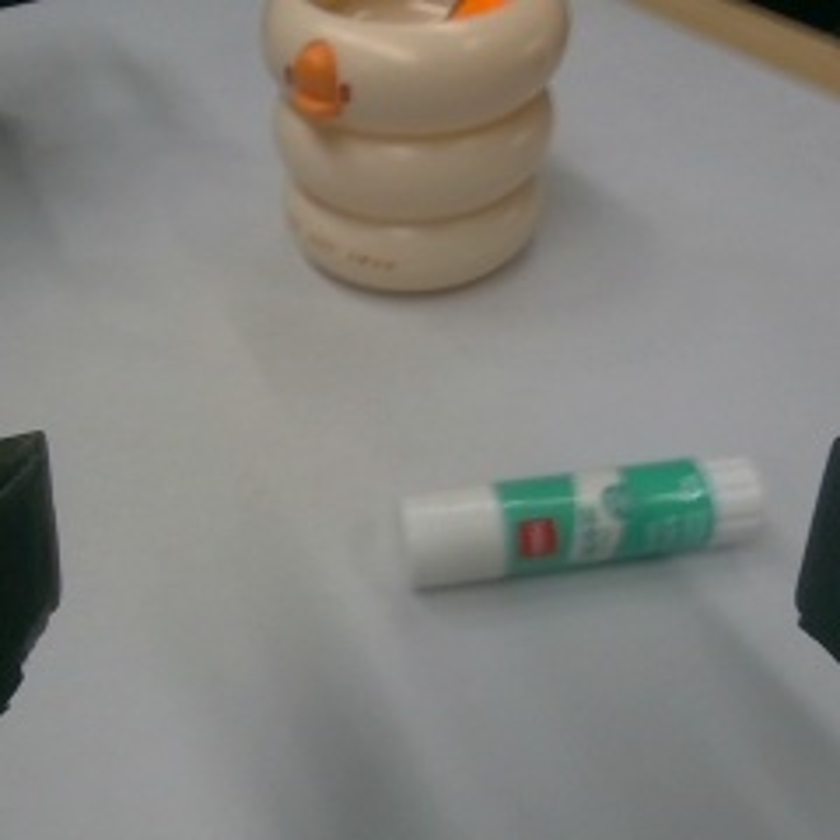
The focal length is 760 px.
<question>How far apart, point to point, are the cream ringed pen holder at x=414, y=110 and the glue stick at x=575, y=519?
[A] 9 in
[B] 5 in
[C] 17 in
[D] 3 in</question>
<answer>[B]</answer>
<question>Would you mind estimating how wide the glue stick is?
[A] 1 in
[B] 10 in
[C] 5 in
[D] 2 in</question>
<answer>[A]</answer>
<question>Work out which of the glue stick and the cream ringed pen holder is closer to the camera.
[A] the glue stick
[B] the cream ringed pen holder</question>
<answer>[A]</answer>
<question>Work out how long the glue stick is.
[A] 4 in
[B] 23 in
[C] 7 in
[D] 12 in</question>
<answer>[A]</answer>
